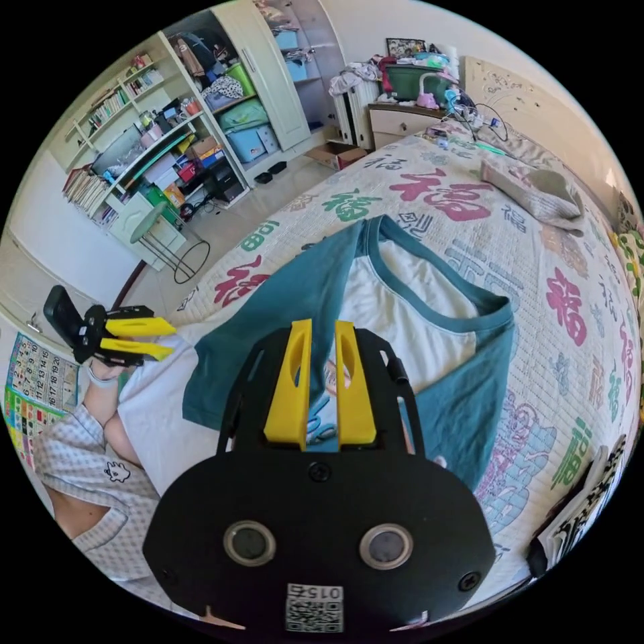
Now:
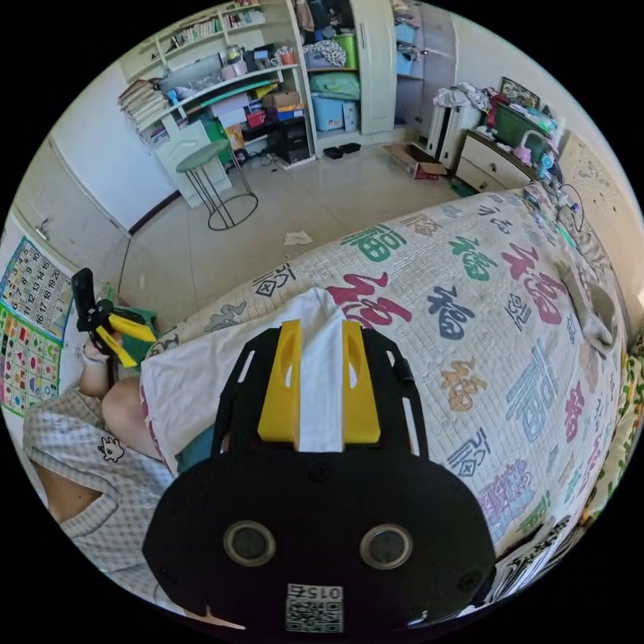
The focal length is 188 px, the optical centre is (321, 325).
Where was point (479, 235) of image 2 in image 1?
[361, 184]
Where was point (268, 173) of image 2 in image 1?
[214, 217]
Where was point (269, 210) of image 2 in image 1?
[220, 250]
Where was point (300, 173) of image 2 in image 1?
[241, 207]
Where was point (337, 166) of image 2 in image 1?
[272, 188]
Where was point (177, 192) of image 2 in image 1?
[142, 262]
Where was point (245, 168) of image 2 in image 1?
[194, 219]
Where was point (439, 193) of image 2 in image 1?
hidden
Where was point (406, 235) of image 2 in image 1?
[281, 218]
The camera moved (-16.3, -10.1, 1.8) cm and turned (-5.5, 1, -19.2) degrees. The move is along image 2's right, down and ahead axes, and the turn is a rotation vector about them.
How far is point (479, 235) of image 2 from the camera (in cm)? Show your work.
Match in image 1: (361, 184)
Lens distortion: too large to triangulate
Depth ~ 29.9 cm
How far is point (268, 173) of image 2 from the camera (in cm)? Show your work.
Match in image 1: (214, 217)
Lens distortion: too large to triangulate
Depth ~ 123.8 cm
